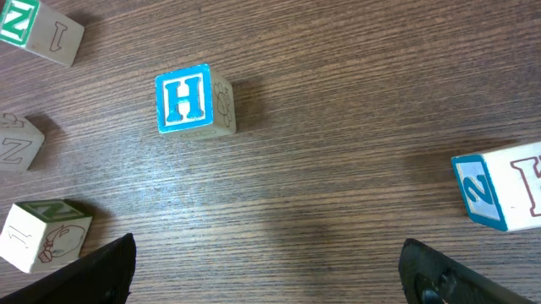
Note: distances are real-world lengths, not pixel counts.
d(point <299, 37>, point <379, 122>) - 6.4 centimeters.
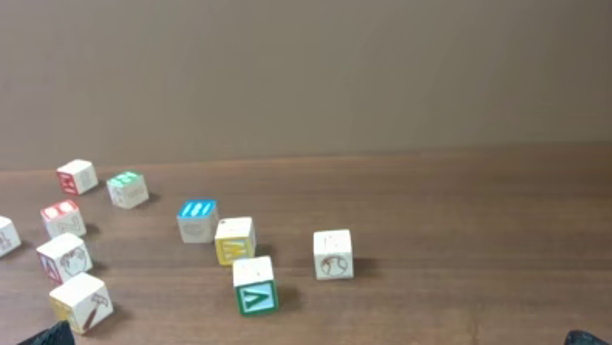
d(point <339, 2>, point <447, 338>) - 37.2 centimeters.
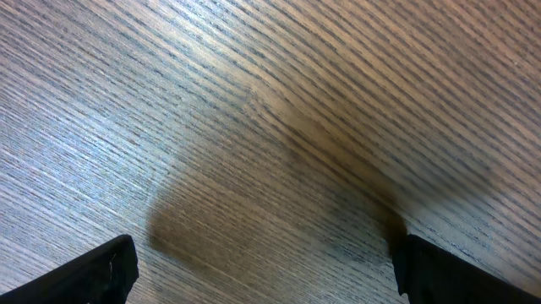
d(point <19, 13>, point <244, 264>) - 11.3 centimeters.
